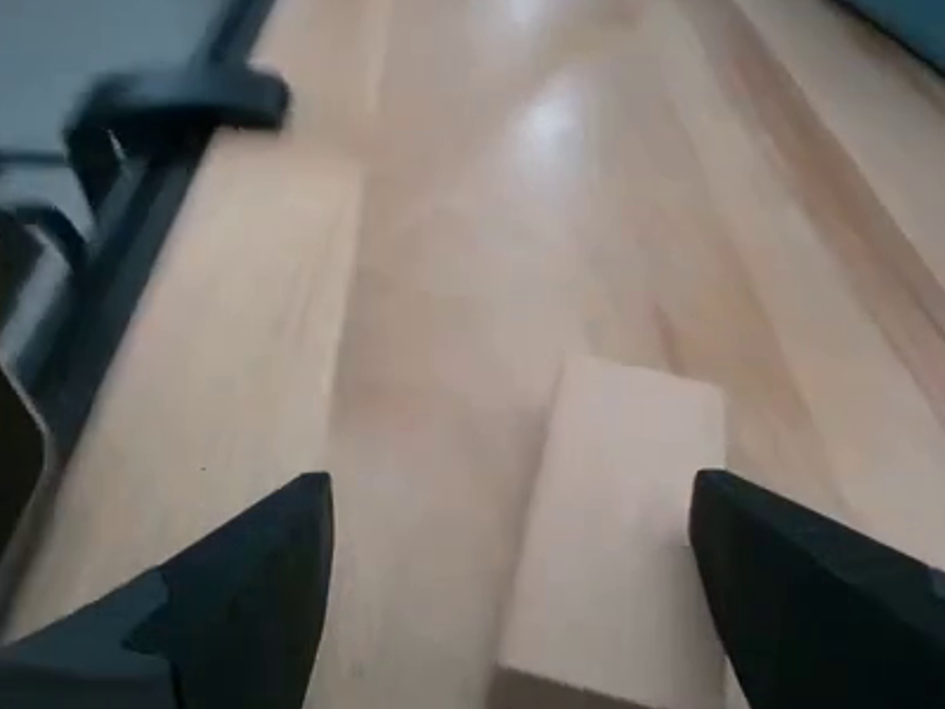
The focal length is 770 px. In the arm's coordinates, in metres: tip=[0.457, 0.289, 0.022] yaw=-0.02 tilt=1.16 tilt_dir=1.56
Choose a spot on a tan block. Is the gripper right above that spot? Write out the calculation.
Tan block: at (620, 542)
Where the gripper would land: (508, 537)
Gap right in the image: about 0.016 m
Gap up in the image: about -0.002 m
Image right, in the arm's axes = (cos(yaw), sin(yaw)) = (cos(-0.02), sin(-0.02)) = (1.000, -0.020)
Image up, in the arm's axes = (-sin(yaw), cos(yaw)) = (0.020, 1.000)
Move = gap right * image right + gap up * image up = 0.016 * (1.000, -0.020) + (-0.002) * (0.020, 1.000) = (0.016, -0.002) m
New position = tip + move = (0.457, 0.289) + (0.016, -0.002) = (0.473, 0.287) m
Distance to move = sqrt(0.016^2 + (-0.002)^2) = 0.016 m
Lined up (within 0.02 m)? 0.016 < 0.02, so yes
